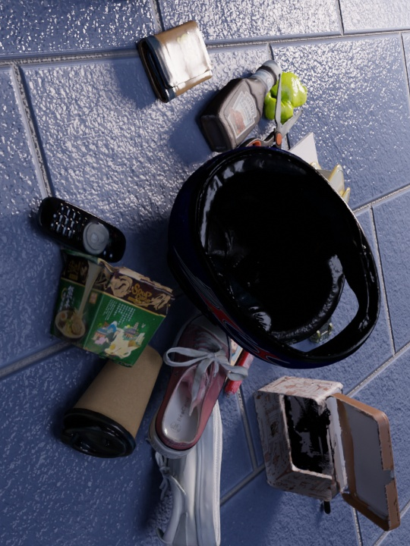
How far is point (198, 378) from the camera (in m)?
0.870
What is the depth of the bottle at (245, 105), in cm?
108.2
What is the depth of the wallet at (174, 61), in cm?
98.2
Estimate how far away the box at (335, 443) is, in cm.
106.8
